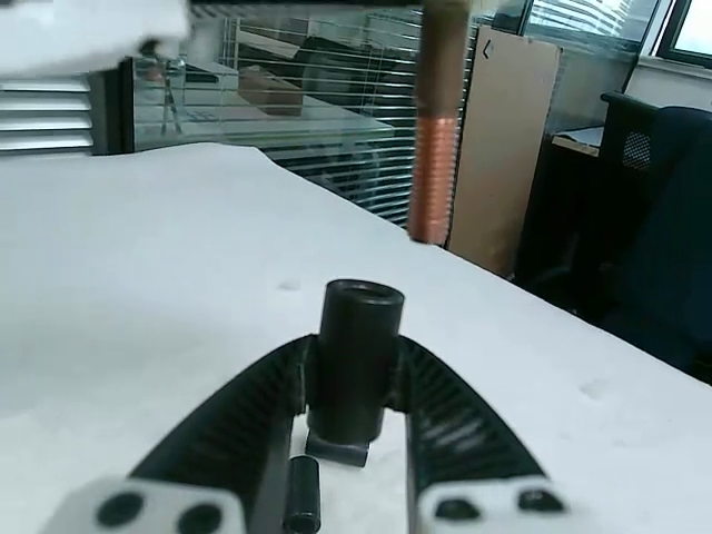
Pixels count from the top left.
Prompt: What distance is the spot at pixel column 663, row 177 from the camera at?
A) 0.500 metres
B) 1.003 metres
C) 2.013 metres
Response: A)

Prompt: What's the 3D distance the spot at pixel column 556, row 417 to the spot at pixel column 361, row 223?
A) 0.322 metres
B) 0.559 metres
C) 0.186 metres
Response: A)

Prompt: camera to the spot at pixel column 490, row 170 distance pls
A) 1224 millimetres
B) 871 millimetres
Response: A)

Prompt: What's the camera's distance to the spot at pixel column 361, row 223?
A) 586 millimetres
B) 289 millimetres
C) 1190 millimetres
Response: A)

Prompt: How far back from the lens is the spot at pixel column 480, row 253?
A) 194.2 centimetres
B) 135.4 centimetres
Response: B)

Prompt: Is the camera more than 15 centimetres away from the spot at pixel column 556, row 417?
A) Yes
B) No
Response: A)

